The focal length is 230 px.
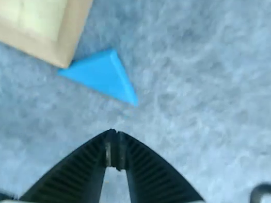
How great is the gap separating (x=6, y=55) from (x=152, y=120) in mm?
95

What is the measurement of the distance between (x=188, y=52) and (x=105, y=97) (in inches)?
2.27

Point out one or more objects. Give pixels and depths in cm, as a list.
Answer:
- small blue wooden triangle [100,74]: 12.6 cm
- square wooden tray [82,15]: 10.4 cm

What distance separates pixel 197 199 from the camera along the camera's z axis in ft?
0.271

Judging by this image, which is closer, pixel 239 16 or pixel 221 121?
pixel 239 16

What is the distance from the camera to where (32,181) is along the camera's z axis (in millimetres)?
210

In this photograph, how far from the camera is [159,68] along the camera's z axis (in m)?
0.127

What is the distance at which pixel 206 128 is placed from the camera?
0.502ft

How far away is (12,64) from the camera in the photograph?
13.4 cm

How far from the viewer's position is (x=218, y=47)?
0.379 ft

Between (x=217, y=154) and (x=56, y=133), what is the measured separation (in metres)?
0.116

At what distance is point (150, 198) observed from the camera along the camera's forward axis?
8.4 centimetres

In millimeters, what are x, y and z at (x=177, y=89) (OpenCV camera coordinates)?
(24, -7, 135)

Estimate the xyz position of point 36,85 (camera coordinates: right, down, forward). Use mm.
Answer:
(-61, -10, 142)

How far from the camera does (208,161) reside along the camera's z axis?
173 millimetres

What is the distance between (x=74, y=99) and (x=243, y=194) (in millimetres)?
156

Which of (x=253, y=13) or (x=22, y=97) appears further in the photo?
(x=22, y=97)

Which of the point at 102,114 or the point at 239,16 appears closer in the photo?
the point at 239,16
